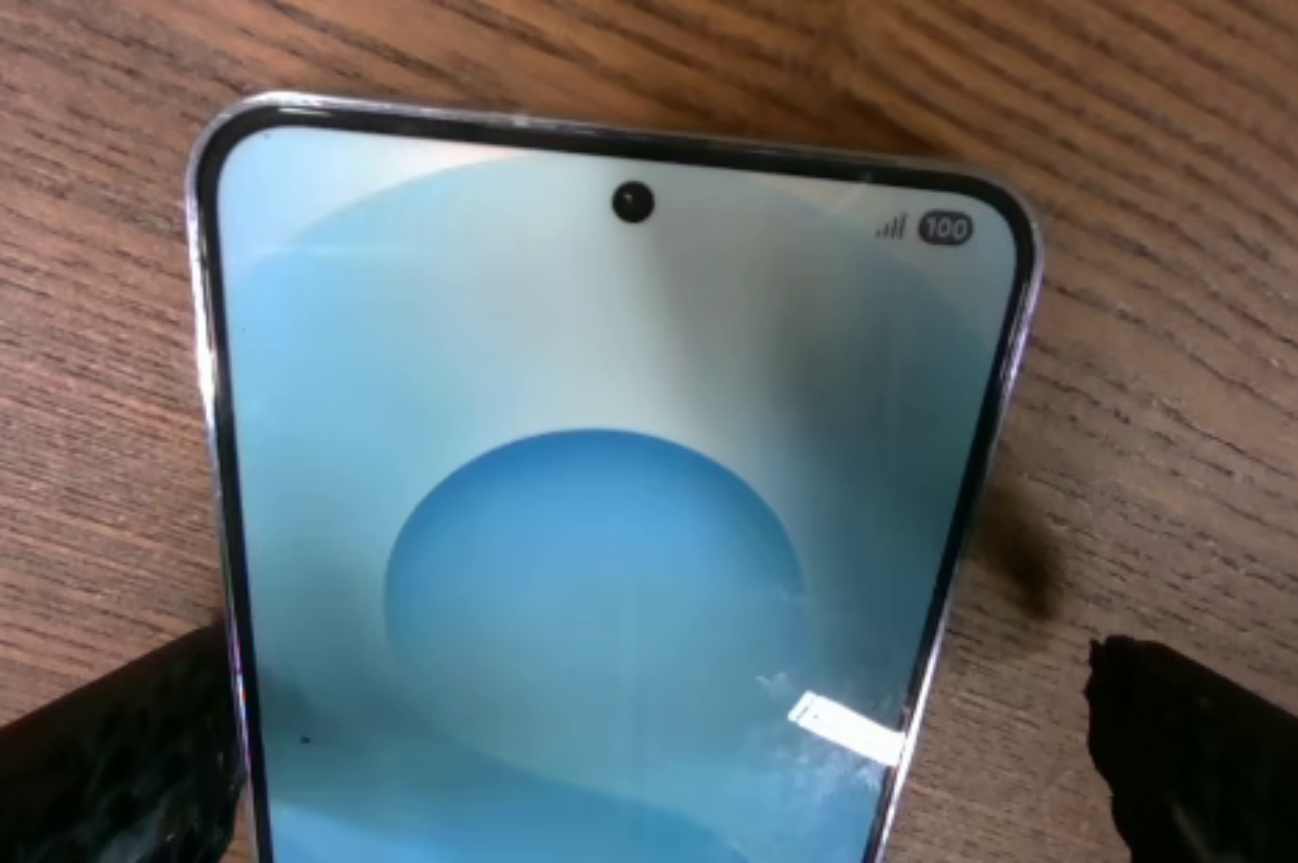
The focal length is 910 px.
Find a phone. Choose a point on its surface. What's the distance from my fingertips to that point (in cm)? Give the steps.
Where the fingertips would meet: at (679, 683), depth ≈ 9.5 cm
Phone: at (611, 357), depth ≈ 8.2 cm
Ahead = object depth - fingertip depth = 8.2 - 9.5 = -1.3 cm
Right of the fingertips ≈ -0.6 cm
Down from the fingertips ≈ -3.4 cm
Straight-line distance = √(ahead² + right² + down²) = √((-1.3)² + (-0.6)² + (-3.4)²) = 3.7 cm
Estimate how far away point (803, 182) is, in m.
0.078
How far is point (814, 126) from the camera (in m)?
0.080
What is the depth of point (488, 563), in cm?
8.9
